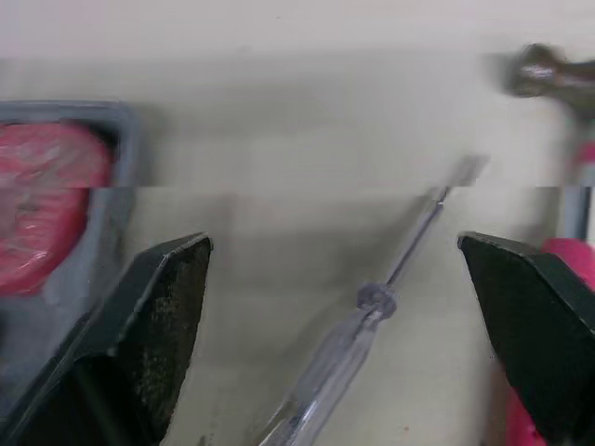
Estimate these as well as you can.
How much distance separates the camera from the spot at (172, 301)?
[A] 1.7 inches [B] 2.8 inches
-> [B]
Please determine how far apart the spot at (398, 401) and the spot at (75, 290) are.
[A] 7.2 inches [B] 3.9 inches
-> [B]
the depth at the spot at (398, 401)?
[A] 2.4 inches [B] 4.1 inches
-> [B]
